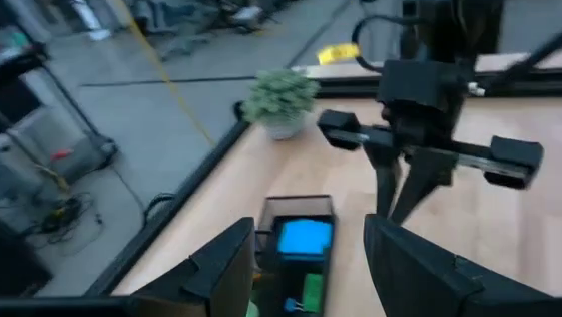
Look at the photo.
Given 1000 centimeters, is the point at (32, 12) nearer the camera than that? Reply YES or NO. YES
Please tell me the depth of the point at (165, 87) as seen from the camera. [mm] 3854 millimeters or so.
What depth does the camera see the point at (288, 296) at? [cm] Close to 42.6 centimeters.
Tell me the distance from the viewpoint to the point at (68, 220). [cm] The camera is 228.1 centimeters from the point at (68, 220).
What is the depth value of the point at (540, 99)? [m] I'd estimate 0.595 meters.
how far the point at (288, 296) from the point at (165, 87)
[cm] Best guess: 383.3 centimeters.
